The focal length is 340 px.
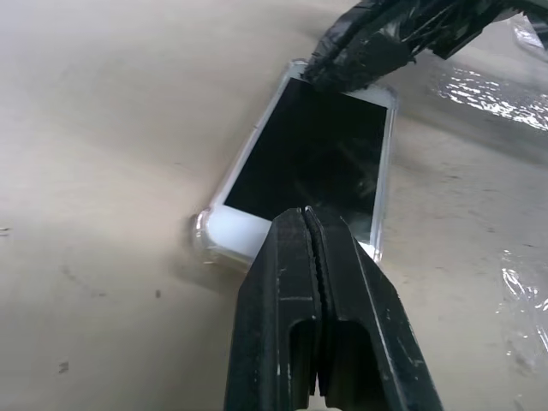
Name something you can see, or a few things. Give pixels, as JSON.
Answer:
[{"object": "clear plastic phone case", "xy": [205, 234]}]

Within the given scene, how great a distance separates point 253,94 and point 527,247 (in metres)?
0.12

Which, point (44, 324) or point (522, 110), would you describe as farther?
point (522, 110)

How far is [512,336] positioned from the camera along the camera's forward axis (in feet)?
0.33

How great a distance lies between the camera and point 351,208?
0.12 metres

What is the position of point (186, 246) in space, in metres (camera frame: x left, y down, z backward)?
(0.027, 0.012, -0.104)

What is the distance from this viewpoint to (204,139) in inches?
5.12

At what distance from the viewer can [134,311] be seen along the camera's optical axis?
9.1 cm

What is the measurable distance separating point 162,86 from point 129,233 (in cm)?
7.3

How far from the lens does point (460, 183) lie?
142 millimetres

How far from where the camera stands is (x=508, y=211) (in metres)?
0.14

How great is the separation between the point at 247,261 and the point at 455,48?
0.503ft

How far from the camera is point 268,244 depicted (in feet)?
0.25

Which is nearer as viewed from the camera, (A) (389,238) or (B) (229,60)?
(A) (389,238)

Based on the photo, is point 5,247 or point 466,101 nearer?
point 5,247

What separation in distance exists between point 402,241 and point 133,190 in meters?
0.09

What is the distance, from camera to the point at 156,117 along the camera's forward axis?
13.4cm

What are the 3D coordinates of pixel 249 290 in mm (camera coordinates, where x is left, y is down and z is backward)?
(5, 16, -65)
